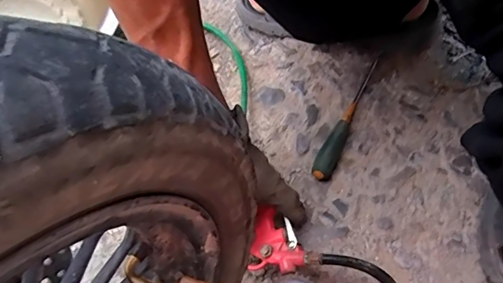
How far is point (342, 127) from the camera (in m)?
0.568
